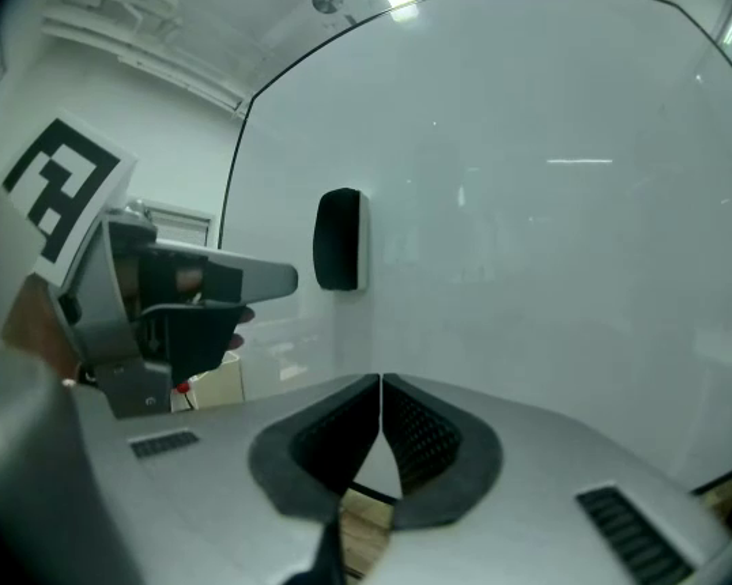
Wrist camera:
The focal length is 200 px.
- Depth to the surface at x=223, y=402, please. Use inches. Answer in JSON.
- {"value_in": 13.9}
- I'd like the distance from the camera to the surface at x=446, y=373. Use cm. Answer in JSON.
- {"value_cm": 18.3}
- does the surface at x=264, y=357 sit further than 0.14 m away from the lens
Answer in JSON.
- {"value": true}
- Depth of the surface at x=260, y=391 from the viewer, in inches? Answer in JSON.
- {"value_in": 13.7}
